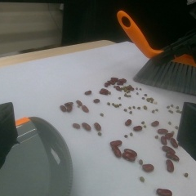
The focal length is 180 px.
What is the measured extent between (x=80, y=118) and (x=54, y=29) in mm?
1634

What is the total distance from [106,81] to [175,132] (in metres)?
0.17

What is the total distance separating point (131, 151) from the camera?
0.23m

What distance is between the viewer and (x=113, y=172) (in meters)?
0.20

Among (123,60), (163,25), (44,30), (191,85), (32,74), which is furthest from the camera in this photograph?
(44,30)

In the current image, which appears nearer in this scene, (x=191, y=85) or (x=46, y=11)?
(x=191, y=85)

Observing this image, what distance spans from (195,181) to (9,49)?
62.89 inches

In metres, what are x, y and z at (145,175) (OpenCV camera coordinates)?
(0.054, 0.089, 0.209)

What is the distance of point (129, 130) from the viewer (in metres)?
0.27

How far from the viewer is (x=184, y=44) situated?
33.5cm

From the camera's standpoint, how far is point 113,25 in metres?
1.28

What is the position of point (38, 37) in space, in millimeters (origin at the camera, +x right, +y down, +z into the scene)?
(-561, -567, 1598)

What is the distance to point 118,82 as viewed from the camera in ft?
1.28

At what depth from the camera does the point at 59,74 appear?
0.38 m

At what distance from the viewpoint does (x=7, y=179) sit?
170 mm

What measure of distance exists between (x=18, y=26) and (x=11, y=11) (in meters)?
0.12

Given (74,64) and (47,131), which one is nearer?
(47,131)
